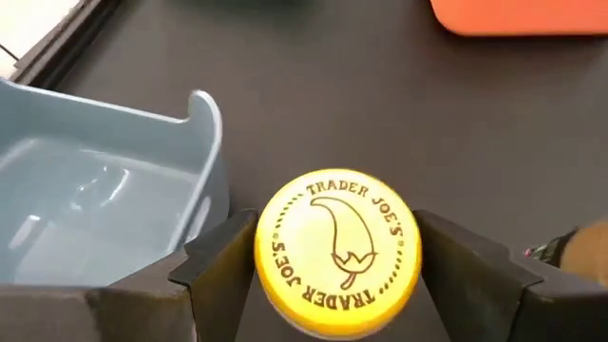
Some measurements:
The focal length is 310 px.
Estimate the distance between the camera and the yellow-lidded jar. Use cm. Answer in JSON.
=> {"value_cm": 8.4}
